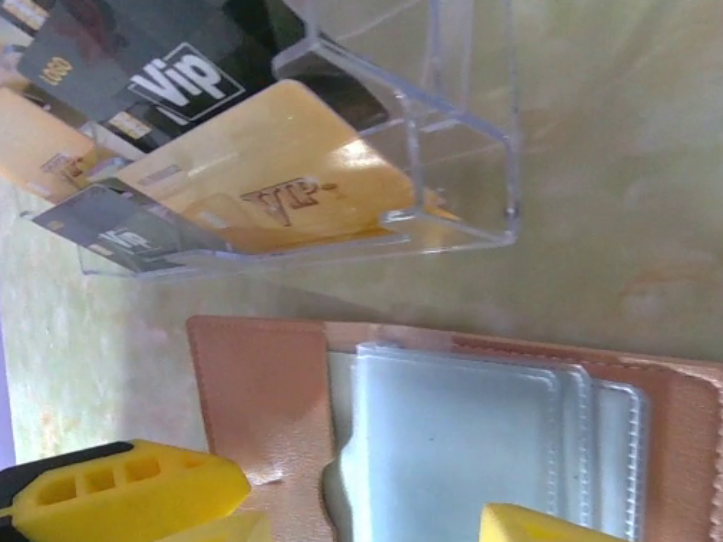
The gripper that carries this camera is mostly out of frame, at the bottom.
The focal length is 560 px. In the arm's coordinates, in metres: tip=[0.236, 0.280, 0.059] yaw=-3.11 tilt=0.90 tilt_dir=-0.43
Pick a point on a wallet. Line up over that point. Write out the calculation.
Wallet: pixel (260, 367)
Where the gripper would land: (504, 477)
Error right in the picture ≈ -0.094 m
Error up in the picture ≈ 0.013 m
Picture right, in the arm's axes = (cos(yaw), sin(yaw)) = (cos(-3.11), sin(-3.11)) = (-1.000, -0.032)
Picture up, in the arm's axes = (-sin(yaw), cos(yaw)) = (0.032, -1.000)
Move = error right × picture right + error up × picture up = -0.094 × (-1.000, -0.032) + 0.013 × (0.032, -1.000) = (0.094, -0.010) m
New position = tip + move = (0.236, 0.280) + (0.094, -0.010) = (0.330, 0.270) m
Length of the move = √(0.094² + (-0.010)²) = 0.095 m
Already lined up (within 0.02 m)? 0.095 ≥ 0.02, so no
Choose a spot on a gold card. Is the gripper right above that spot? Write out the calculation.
Gold card: pixel (276, 174)
Where the gripper would land: (504, 477)
Error right in the picture ≈ -0.040 m
Error up in the picture ≈ 0.066 m
Picture right, in the arm's axes = (cos(yaw), sin(yaw)) = (cos(-3.11), sin(-3.11)) = (-1.000, -0.032)
Picture up, in the arm's axes = (-sin(yaw), cos(yaw)) = (0.032, -1.000)
Move = error right × picture right + error up × picture up = -0.040 × (-1.000, -0.032) + 0.066 × (0.032, -1.000) = (0.042, -0.065) m
New position = tip + move = (0.236, 0.280) + (0.042, -0.065) = (0.278, 0.215) m
Length of the move = √(0.042² + (-0.065)²) = 0.077 m
Lined up (within 0.02 m)? 0.077 ≥ 0.02, so no
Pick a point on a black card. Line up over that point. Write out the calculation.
Black card: pixel (109, 220)
Where the gripper would land: (504, 477)
Error right in the picture ≈ -0.137 m
Error up in the picture ≈ 0.064 m
Picture right, in the arm's axes = (cos(yaw), sin(yaw)) = (cos(-3.11), sin(-3.11)) = (-1.000, -0.032)
Picture up, in the arm's axes = (-sin(yaw), cos(yaw)) = (0.032, -1.000)
Move = error right × picture right + error up × picture up = -0.137 × (-1.000, -0.032) + 0.064 × (0.032, -1.000) = (0.139, -0.060) m
New position = tip + move = (0.236, 0.280) + (0.139, -0.060) = (0.375, 0.220) m
Length of the move = √(0.139² + (-0.060)²) = 0.151 m
Already lined up (within 0.02 m)? 0.151 ≥ 0.02, so no
